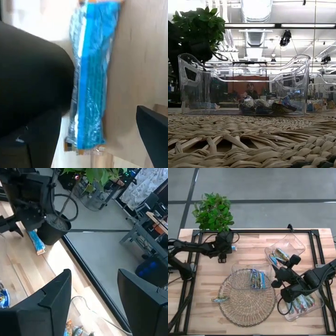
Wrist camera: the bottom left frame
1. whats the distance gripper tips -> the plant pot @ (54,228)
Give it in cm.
43.1 cm from the fingertips.
